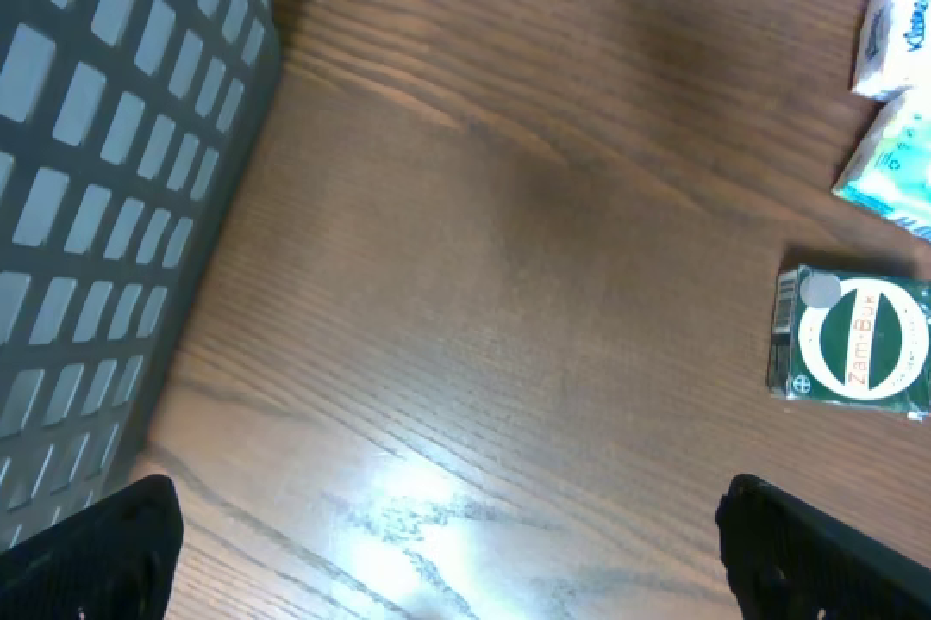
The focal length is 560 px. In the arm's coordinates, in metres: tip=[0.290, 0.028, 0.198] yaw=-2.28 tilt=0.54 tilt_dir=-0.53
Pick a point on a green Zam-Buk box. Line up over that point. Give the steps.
Green Zam-Buk box: at (856, 321)
Going straight down, the gripper lands at: (481, 404)
Gap right in the picture ≈ 0.173 m
Gap up in the picture ≈ 0.044 m
Picture right, in the arm's axes = (cos(yaw), sin(yaw)) = (cos(-2.28), sin(-2.28)) = (-0.651, -0.759)
Picture up, in the arm's axes = (-sin(yaw), cos(yaw)) = (0.759, -0.651)
Move = gap right × picture right + gap up × picture up = 0.173 × (-0.651, -0.759) + 0.044 × (0.759, -0.651) = (-0.079, -0.160) m
Target = tip + move = (0.290, 0.028) + (-0.079, -0.160) = (0.211, -0.132) m
Length of the move = √((-0.079)² + (-0.160)²) = 0.178 m
Lined up already (within 0.02 m)? 0.178 ≥ 0.02, so no
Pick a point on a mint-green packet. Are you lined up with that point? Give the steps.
Mint-green packet: at (916, 178)
Going straight down, the gripper lands at: (481, 404)
Gap right in the picture ≈ 0.198 m
Gap up in the picture ≈ 0.110 m
Picture right, in the arm's axes = (cos(yaw), sin(yaw)) = (cos(-2.28), sin(-2.28)) = (-0.651, -0.759)
Picture up, in the arm's axes = (-sin(yaw), cos(yaw)) = (0.759, -0.651)
Move = gap right × picture right + gap up × picture up = 0.198 × (-0.651, -0.759) + 0.110 × (0.759, -0.651) = (-0.045, -0.222) m
Target = tip + move = (0.290, 0.028) + (-0.045, -0.222) = (0.245, -0.194) m
Length of the move = √((-0.045)² + (-0.222)²) = 0.227 m
Lined up (within 0.02 m)? 0.227 ≥ 0.02, so no
